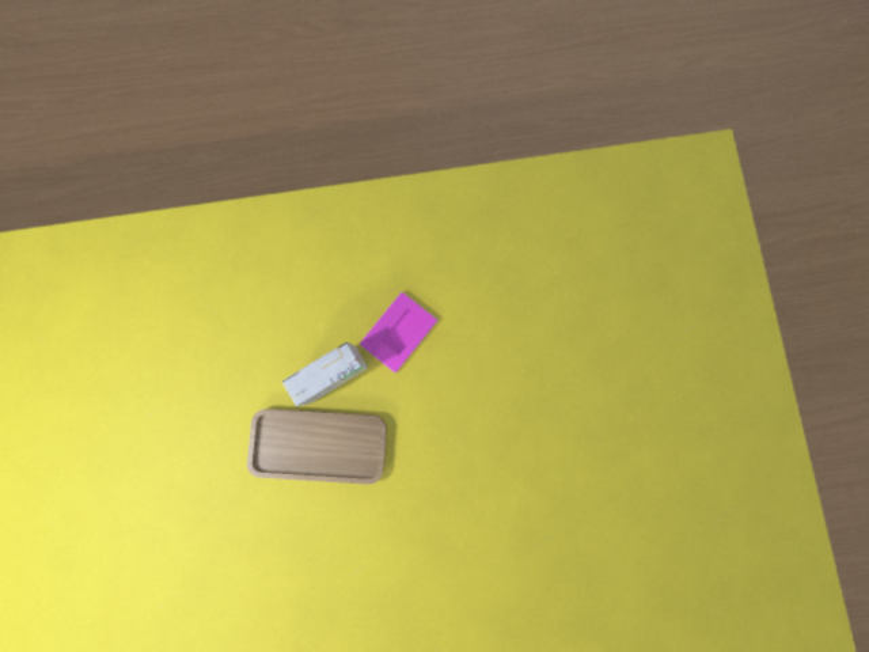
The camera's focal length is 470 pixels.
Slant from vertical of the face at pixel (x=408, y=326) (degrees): 90
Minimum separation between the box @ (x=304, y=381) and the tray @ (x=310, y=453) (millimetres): 9
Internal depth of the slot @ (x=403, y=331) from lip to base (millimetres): 7
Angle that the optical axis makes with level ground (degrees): 83
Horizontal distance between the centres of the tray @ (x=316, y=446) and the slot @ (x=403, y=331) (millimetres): 177
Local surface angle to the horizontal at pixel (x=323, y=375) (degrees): 0
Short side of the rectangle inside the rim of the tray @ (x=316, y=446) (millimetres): 70
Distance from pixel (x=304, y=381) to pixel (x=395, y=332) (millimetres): 131
